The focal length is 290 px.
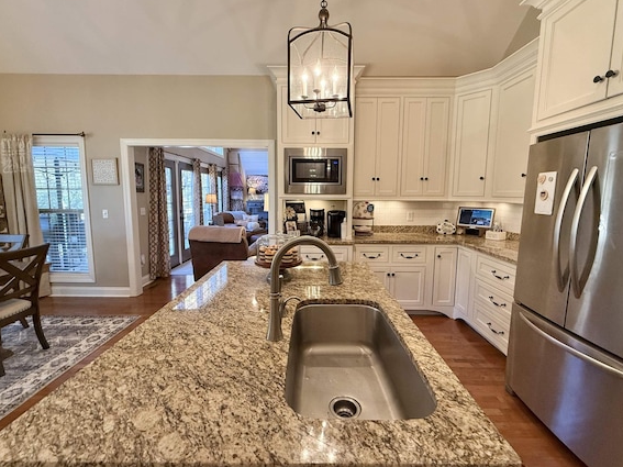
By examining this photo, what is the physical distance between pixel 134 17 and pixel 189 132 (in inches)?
48.0

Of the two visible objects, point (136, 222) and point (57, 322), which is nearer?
point (57, 322)

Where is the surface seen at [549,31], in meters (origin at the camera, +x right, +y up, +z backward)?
(1.52, 1.29, -1.83)

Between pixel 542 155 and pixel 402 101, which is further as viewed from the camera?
pixel 402 101

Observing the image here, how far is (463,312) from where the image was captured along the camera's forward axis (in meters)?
3.17

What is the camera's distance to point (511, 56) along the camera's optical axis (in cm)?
267

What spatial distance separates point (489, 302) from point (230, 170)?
8775 mm

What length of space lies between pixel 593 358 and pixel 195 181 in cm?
702

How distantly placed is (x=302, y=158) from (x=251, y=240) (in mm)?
3662

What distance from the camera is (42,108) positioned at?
3.63 meters

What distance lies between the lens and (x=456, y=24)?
2.89m

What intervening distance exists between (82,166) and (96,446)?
424 cm

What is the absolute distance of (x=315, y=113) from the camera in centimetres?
168

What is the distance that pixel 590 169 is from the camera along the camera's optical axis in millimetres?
1433

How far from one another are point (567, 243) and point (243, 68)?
3.54 m

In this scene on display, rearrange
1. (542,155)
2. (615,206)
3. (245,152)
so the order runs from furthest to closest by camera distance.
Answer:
(245,152) → (542,155) → (615,206)

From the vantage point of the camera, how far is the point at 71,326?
3.10m

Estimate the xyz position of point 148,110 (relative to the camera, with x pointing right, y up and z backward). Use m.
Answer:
(-2.05, 1.56, -3.64)

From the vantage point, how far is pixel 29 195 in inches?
145

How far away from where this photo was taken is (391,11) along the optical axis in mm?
2797

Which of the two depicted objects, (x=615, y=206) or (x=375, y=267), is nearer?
(x=615, y=206)

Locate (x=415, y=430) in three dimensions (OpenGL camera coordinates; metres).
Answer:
(0.22, -0.42, -0.63)

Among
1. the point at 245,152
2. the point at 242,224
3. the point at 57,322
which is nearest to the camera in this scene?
the point at 57,322
